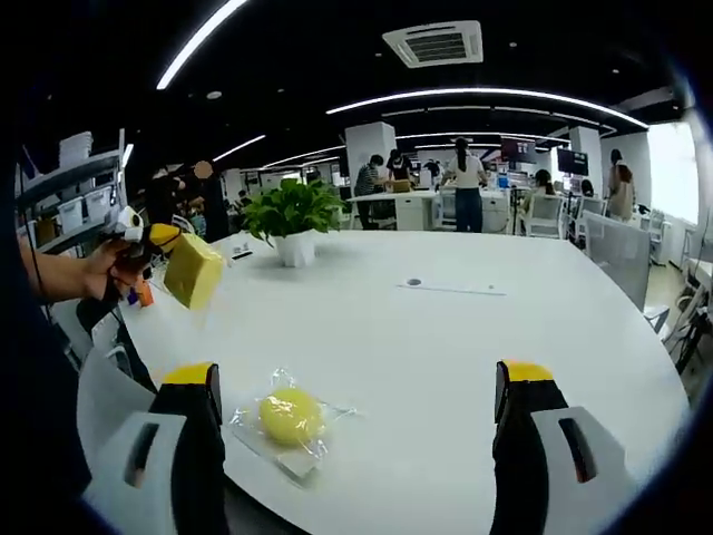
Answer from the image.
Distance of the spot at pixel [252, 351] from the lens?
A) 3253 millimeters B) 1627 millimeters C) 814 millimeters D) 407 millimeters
D
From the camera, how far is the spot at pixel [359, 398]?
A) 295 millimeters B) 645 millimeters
A
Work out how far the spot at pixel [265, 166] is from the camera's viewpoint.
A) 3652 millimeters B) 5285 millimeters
B
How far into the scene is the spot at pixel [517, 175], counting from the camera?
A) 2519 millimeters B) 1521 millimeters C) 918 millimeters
A
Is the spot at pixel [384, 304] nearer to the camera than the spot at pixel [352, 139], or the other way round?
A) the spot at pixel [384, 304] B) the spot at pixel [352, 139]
A
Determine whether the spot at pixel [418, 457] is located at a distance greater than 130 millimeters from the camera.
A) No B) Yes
B
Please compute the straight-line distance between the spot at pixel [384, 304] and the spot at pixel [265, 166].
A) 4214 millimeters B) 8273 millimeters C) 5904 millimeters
C
